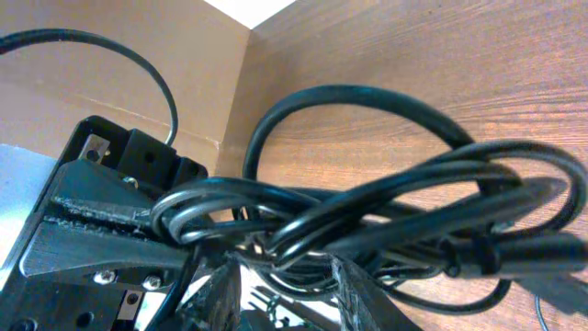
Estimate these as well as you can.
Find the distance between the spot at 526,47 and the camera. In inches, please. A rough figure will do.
About 14 in from the camera.
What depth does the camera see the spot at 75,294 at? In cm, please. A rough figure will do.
13 cm or so.
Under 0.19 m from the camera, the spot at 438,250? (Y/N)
Y
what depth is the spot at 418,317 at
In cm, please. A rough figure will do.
Estimated at 37 cm.
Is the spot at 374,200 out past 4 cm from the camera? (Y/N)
Y
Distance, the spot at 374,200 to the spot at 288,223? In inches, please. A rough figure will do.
About 1 in.
